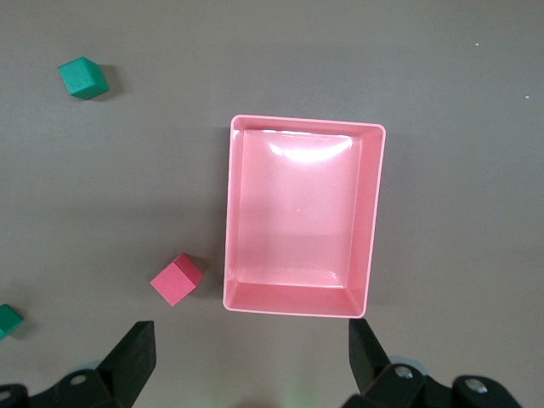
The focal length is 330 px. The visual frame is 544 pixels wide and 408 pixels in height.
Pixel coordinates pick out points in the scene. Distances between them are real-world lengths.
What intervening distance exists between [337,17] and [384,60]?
0.11 metres

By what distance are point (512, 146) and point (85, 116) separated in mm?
790

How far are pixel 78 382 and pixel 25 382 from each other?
80.9cm

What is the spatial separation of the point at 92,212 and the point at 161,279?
0.20 meters

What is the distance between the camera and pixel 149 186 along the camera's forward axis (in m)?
0.62

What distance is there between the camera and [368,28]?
0.57 meters

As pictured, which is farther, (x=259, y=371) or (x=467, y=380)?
(x=259, y=371)

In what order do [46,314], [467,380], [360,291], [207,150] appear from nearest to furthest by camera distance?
[467,380], [360,291], [207,150], [46,314]

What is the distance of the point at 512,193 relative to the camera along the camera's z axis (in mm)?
615

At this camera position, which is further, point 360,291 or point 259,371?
point 259,371

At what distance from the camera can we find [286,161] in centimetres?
60.9

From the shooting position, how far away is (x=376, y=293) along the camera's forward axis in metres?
0.65

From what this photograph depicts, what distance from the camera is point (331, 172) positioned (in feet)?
2.00

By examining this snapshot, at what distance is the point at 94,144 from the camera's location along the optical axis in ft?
2.00

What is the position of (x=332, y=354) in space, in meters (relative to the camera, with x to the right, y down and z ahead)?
(0.120, 0.306, 0.669)

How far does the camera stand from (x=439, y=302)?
64.9 cm

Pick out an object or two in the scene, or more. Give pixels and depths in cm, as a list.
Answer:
- pink bin (370, 221): 54.7 cm

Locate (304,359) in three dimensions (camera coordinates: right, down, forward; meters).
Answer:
(0.063, 0.317, 0.671)
